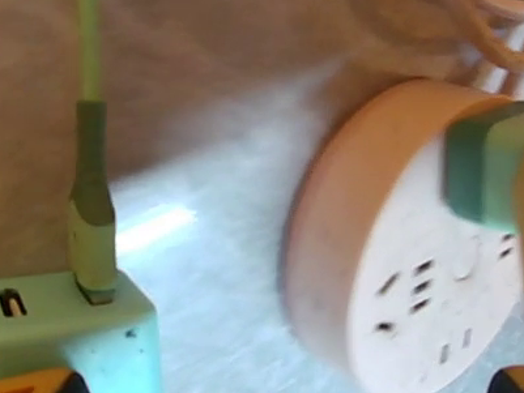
If the lens is focused on the round white socket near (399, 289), should I tell the photographer to turn the focus nearer or farther to sharpen the plug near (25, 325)?
nearer
The arm nudges the round white socket directly toward the plug. In which image direction does the round white socket move, right or left?
left
If I put my fingers on the right side of the plug, from the camera's view, are they between the plug and the round white socket?
yes
Considering only the plug and the round white socket, is the round white socket in the background or the foreground?
the background
